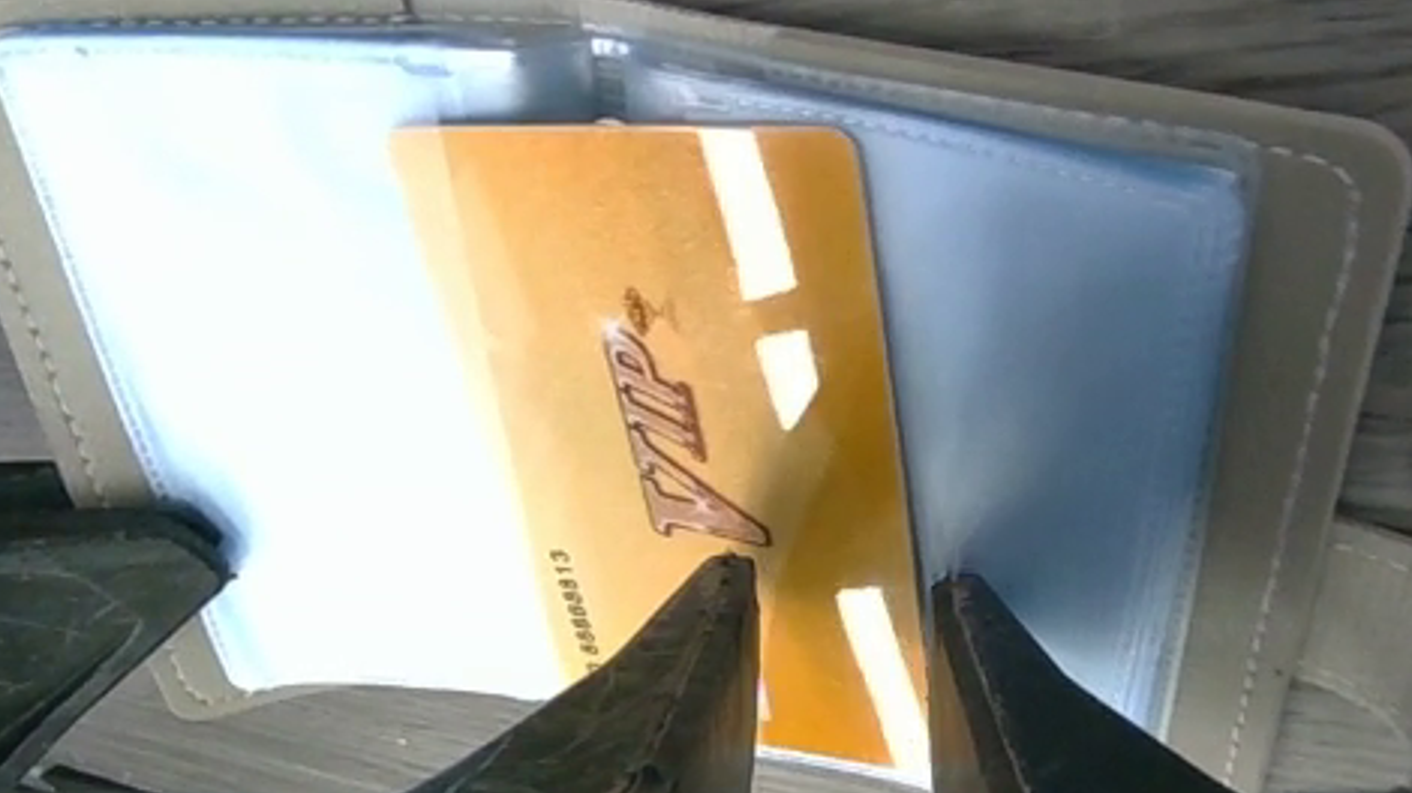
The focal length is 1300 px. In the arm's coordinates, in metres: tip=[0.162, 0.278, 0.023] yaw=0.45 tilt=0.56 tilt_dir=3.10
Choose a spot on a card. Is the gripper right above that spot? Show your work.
Card: pixel (650, 262)
Spot straight below the gripper: (843, 597)
Gap right in the picture ≈ -0.021 m
Gap up in the picture ≈ 0.039 m
Picture right, in the arm's axes = (cos(yaw), sin(yaw)) = (cos(0.45), sin(0.45)) = (0.900, 0.435)
Picture up, in the arm's axes = (-sin(yaw), cos(yaw)) = (-0.435, 0.900)
Move = gap right × picture right + gap up × picture up = -0.021 × (0.900, 0.435) + 0.039 × (-0.435, 0.900) = (-0.036, 0.026) m
Target = tip + move = (0.162, 0.278) + (-0.036, 0.026) = (0.126, 0.304) m
Length of the move = √((-0.036)² + 0.026²) = 0.044 m
Lined up (within 0.02 m)? 0.044 ≥ 0.02, so no
